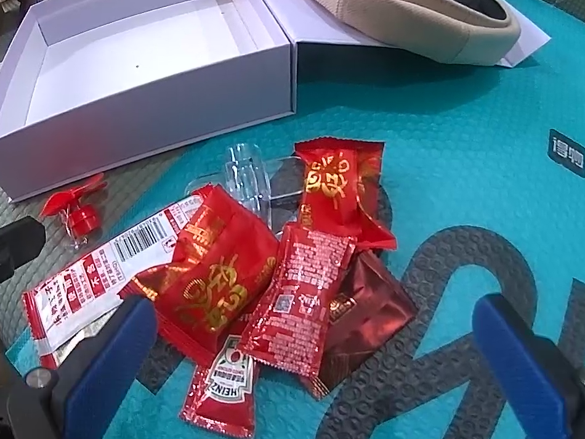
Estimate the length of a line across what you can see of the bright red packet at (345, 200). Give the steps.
Real size ~ 5.7 cm
Edge pixels: (343, 139), (347, 236)
Size in the image = sqrt((347 - 343)**2 + (236 - 139)**2) = 97 px
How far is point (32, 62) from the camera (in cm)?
28.3
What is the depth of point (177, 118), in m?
0.22
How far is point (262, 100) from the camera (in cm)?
24.2
